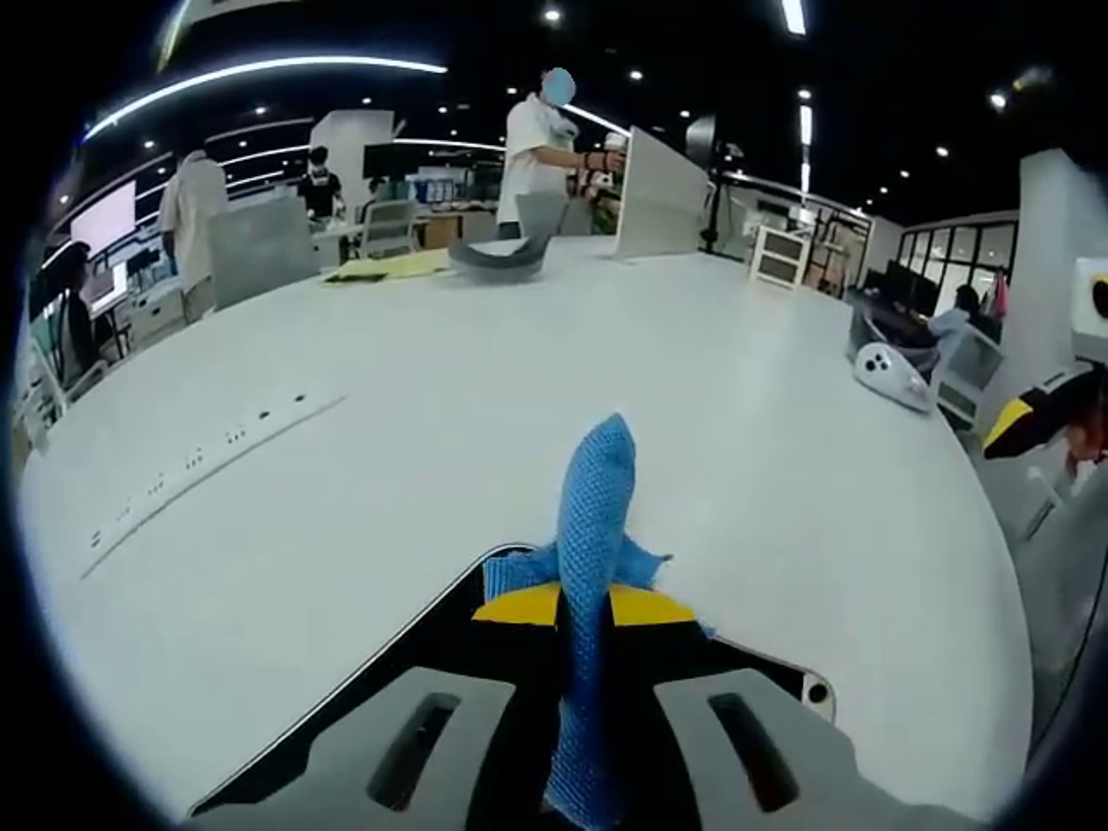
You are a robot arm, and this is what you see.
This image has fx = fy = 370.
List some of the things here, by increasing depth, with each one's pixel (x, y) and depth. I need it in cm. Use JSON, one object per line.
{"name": "gray curved object", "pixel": [520, 265], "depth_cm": 53.1}
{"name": "yellow paper", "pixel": [418, 264], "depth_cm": 64.4}
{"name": "white panel", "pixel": [663, 194], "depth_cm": 91.7}
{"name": "gray office chair", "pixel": [388, 225], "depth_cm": 223.8}
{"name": "computer monitor", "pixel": [392, 161], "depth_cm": 262.7}

